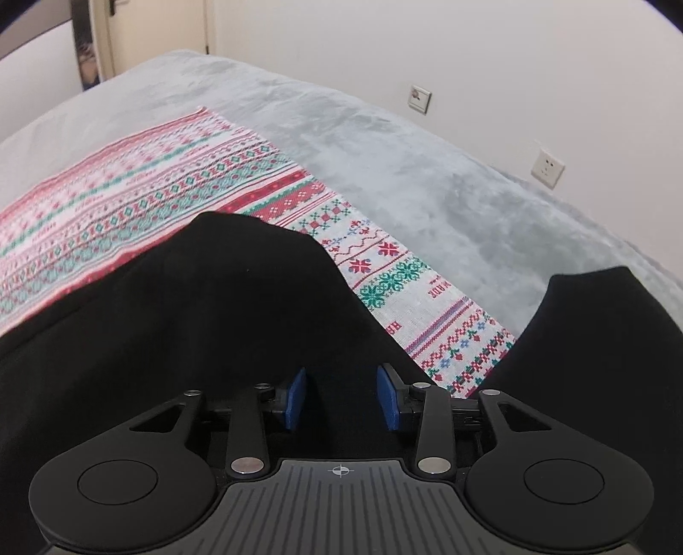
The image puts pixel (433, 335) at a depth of 18.3 centimeters.
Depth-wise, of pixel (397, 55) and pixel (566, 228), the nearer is pixel (566, 228).
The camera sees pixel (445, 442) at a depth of 6.3 centimeters.
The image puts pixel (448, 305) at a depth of 19.6 centimeters.
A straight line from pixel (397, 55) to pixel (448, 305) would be 105.2 centimeters long.
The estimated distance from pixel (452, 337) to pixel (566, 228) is 16.3 centimeters.
